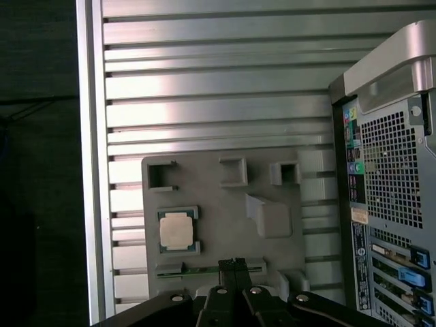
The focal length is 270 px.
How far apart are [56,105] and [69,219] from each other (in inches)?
20.44

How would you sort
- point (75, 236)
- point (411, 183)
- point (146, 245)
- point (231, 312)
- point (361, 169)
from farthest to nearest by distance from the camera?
point (75, 236) → point (146, 245) → point (361, 169) → point (411, 183) → point (231, 312)

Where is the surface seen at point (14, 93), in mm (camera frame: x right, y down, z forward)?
(-934, -335, 1231)

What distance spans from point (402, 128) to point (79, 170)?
1.249m

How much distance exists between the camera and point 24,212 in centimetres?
119.8

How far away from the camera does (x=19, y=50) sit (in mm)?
1243

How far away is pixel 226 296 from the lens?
0.343ft

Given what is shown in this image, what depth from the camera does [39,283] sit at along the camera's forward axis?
3.891 ft

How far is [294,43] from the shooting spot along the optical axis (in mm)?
390

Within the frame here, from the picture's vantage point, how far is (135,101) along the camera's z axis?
38.5 cm

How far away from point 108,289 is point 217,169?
226 millimetres

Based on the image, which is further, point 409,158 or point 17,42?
point 17,42

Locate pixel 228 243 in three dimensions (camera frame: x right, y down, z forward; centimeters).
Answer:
(1.6, 10.7, 37.4)

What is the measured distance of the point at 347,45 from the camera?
391 millimetres

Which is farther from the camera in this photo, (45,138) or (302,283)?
(45,138)

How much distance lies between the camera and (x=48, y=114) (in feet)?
4.020

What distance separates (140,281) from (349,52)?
0.442 m

